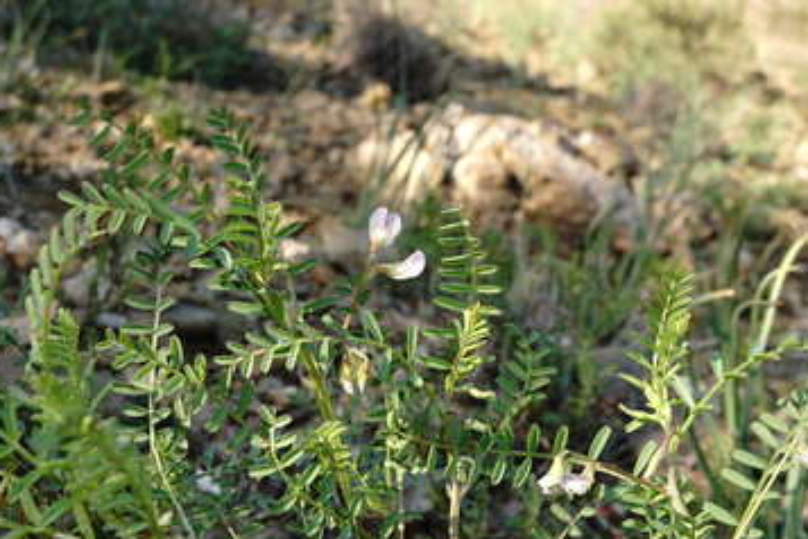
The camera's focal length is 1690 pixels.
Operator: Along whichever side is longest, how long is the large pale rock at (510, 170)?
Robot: about 0.8ft
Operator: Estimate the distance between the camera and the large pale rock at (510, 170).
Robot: about 5.1ft
